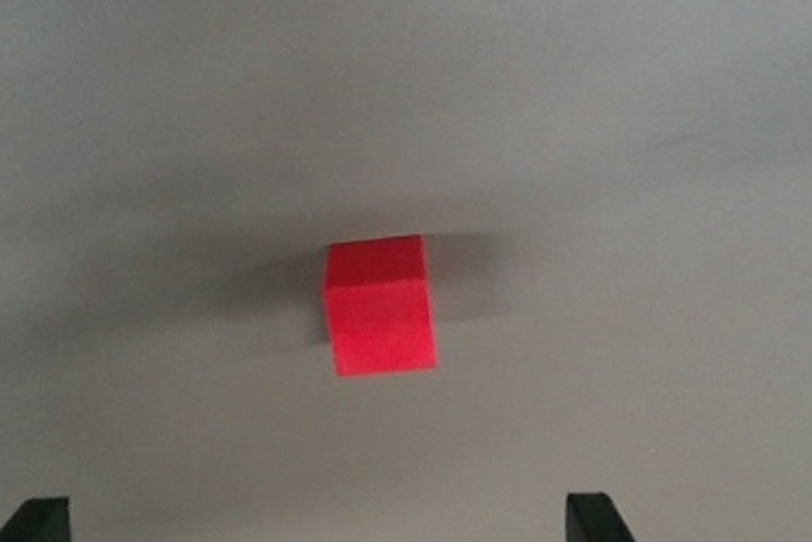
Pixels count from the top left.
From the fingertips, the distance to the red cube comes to 5 inches.
